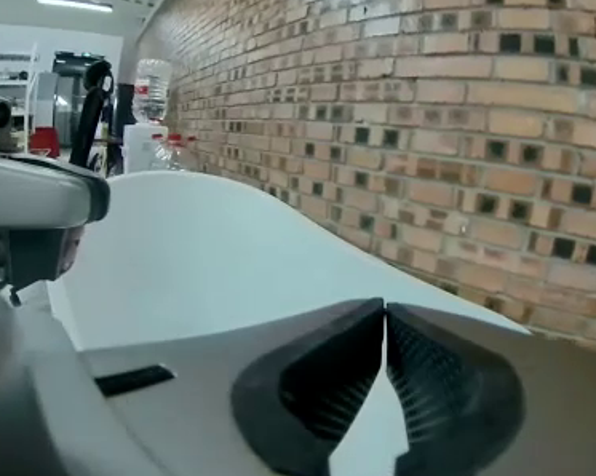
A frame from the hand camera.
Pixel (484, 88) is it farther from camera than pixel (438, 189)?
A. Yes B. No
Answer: B. No
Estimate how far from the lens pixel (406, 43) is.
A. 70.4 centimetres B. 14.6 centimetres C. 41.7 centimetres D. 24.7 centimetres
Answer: C. 41.7 centimetres
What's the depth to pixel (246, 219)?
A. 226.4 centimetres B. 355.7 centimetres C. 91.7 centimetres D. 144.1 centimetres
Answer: C. 91.7 centimetres
